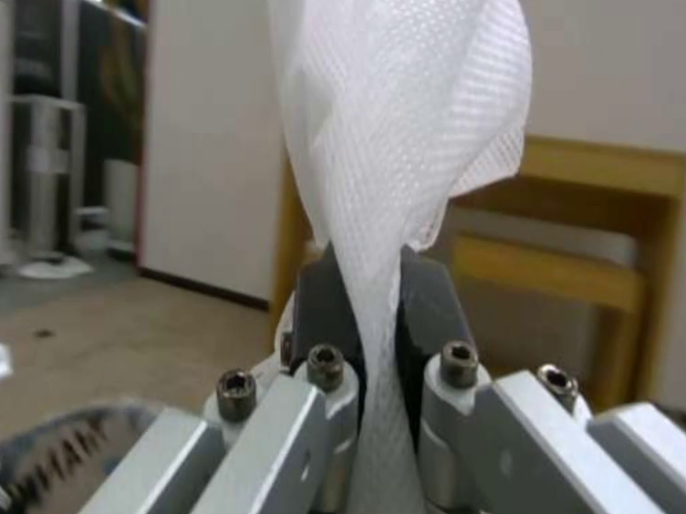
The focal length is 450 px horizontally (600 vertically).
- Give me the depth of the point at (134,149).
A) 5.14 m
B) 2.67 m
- B)
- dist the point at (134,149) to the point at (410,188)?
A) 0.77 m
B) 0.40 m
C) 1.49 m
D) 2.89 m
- D)
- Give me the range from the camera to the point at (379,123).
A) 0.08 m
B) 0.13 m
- B)
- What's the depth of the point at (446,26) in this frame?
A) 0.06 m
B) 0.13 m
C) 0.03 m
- B)
